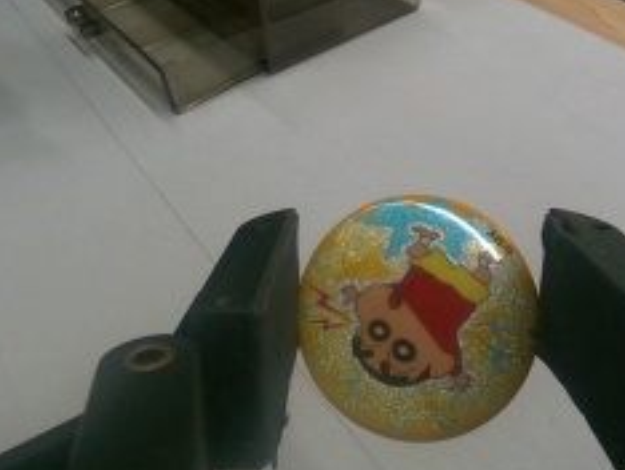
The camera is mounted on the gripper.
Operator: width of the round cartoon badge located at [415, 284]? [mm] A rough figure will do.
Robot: 35 mm
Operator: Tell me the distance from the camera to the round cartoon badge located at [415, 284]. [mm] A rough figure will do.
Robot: 85 mm
